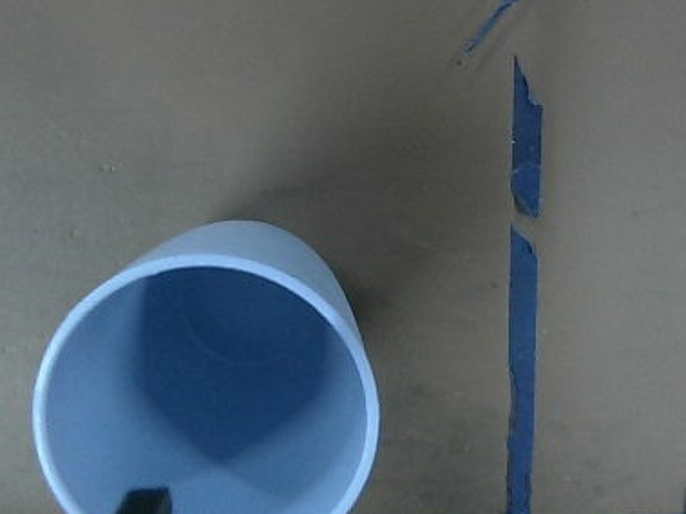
- What's the range from the camera to pixel x=15, y=310?
- about 11.6 in
- Is pixel x=232, y=107 less than 16 in away from where the picture was taken?
- yes
- Tell me how far into the scene pixel x=592, y=315 sits, measured from the camera.
- about 11.7 in
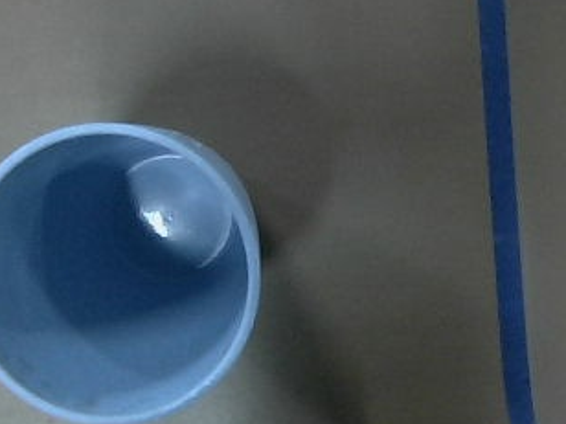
- What's the range from the camera to pixel x=48, y=111?
- about 12.5 in
- Is pixel x=217, y=228 less than 30 in away from where the picture was taken?
- yes
- Tell me how far into the scene pixel x=324, y=177 sits, measured from the camera.
- about 12.5 in
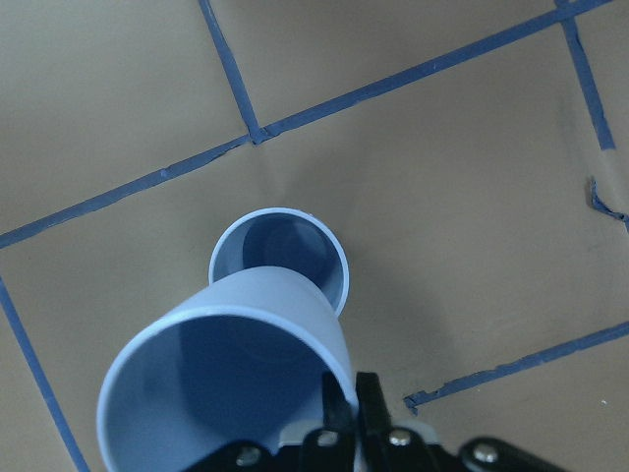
- What's the range from the camera to pixel x=58, y=176?
- about 14.0 in
- Is pixel x=306, y=74 less than 20 in away from where the picture was taken?
- yes
- Tell me how far into the scene pixel x=572, y=304 sits, measured from the camera.
- about 13.5 in
